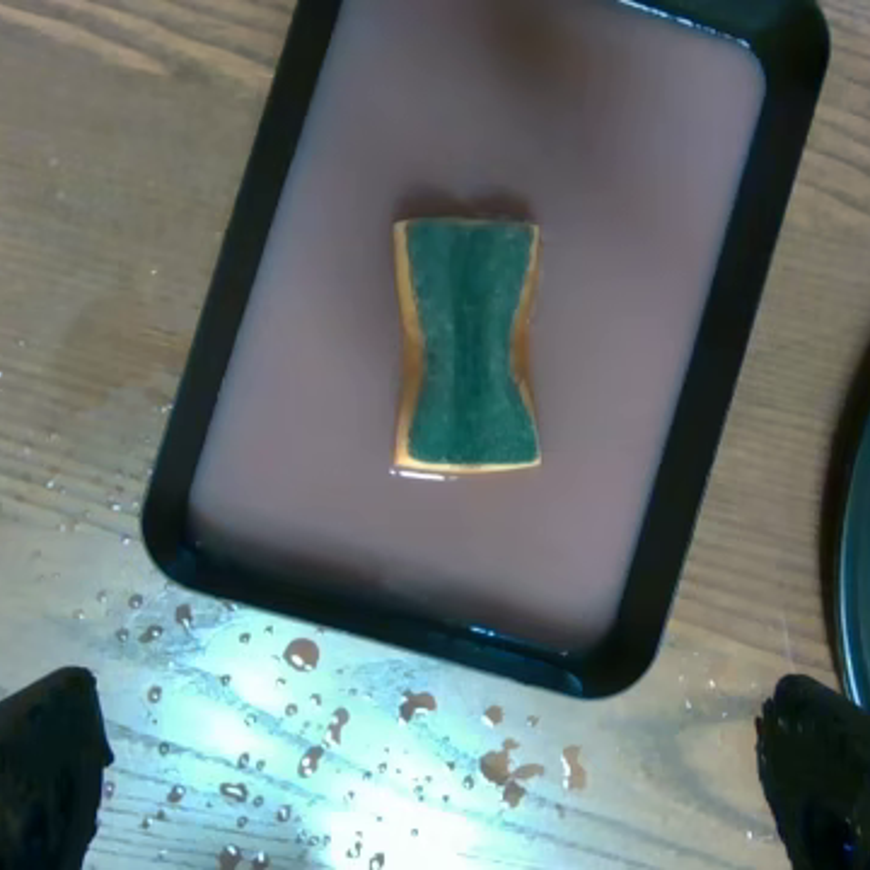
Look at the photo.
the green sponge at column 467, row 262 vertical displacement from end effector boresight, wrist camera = up 0.4 cm
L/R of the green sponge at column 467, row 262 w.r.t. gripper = right
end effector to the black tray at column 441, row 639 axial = 17.2 cm
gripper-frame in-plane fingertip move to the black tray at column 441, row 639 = right 0.3 cm, down 13.6 cm
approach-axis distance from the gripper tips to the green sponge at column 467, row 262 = 21.2 cm
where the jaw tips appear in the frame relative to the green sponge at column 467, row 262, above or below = below
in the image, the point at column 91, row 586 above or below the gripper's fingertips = above
